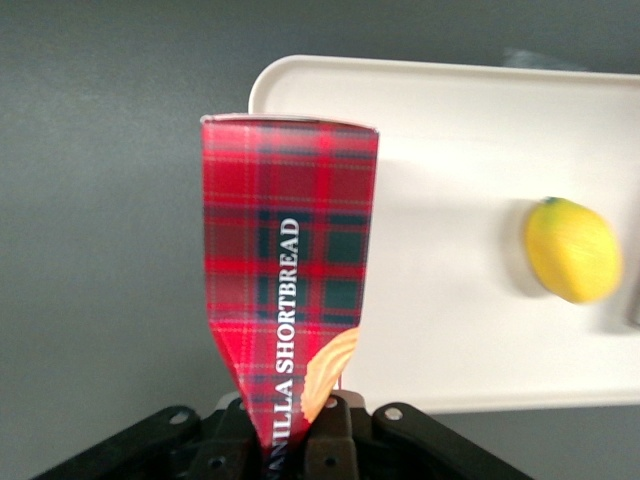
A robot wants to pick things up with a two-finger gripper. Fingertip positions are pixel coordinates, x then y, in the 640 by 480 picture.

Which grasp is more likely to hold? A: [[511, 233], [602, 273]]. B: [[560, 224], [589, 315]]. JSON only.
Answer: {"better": "A", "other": "finger_hits_object"}

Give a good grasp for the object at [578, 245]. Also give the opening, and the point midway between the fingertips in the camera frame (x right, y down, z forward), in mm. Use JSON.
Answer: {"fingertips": [[557, 304], [561, 189]], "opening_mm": 90, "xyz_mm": [180, 2, 294]}

